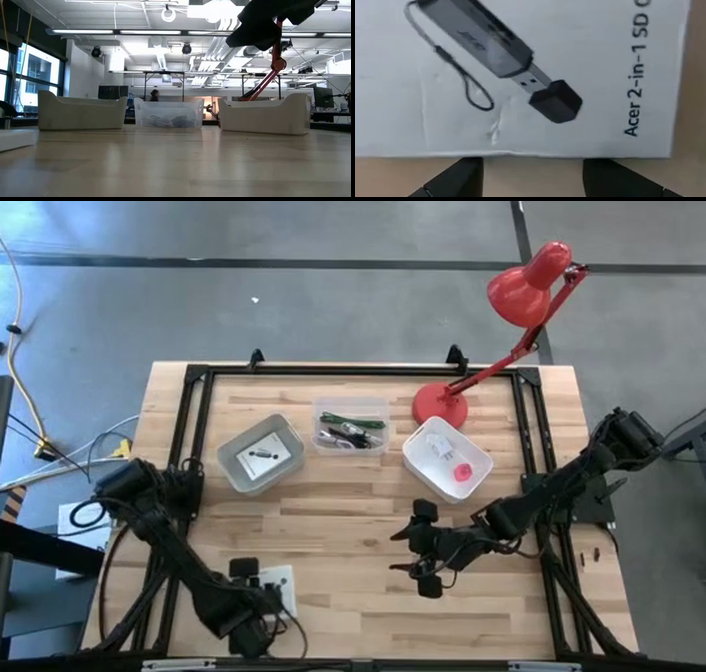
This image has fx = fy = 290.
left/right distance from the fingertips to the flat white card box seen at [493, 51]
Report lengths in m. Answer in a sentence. I need to move sideways to line up with the flat white card box seen at [493, 51], and the move is 0.016 metres left.
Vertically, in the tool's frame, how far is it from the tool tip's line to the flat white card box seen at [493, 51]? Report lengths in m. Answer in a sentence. In the wrist camera image, the vertical offset of the flat white card box seen at [493, 51] from the gripper's pointing line is 0.044 metres up.
